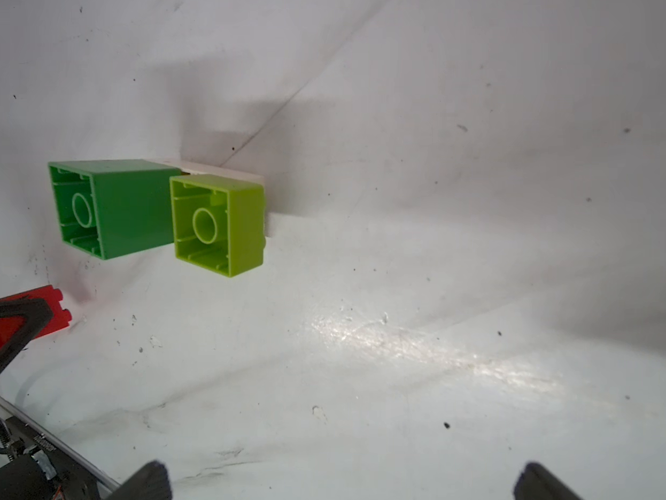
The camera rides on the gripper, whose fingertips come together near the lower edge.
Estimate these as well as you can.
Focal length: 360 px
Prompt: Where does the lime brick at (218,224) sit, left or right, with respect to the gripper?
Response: Left

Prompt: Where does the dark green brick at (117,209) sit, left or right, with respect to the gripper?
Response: Left

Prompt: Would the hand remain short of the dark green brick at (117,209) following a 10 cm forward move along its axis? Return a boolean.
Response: False

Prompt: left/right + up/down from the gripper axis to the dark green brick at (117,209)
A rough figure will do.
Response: Left 9 cm / up 5 cm

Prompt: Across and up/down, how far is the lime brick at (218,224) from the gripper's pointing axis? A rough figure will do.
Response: Left 5 cm / up 5 cm

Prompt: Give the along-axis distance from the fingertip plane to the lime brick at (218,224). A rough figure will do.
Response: 7 cm

